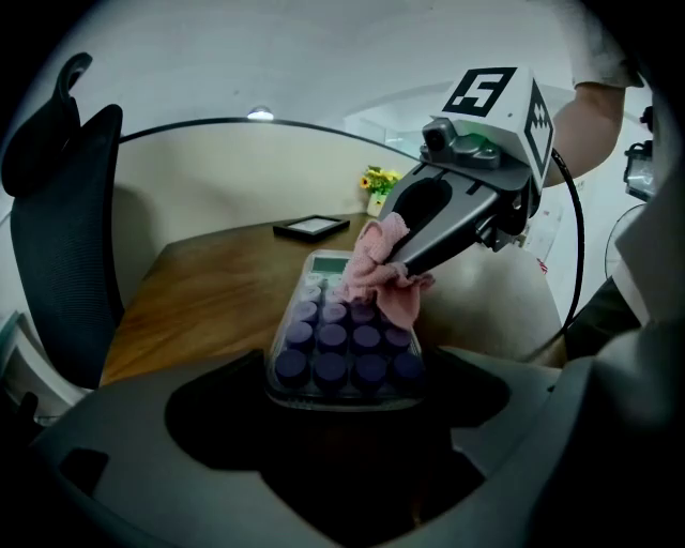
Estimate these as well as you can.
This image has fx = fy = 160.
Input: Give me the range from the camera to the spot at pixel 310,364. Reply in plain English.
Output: 0.097 metres or so.
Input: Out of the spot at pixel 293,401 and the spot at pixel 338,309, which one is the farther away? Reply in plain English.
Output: That's the spot at pixel 338,309.
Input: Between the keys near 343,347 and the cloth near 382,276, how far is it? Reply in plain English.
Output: Somewhere around 0.054 metres.
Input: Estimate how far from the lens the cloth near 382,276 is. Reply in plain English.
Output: Somewhere near 0.107 metres.
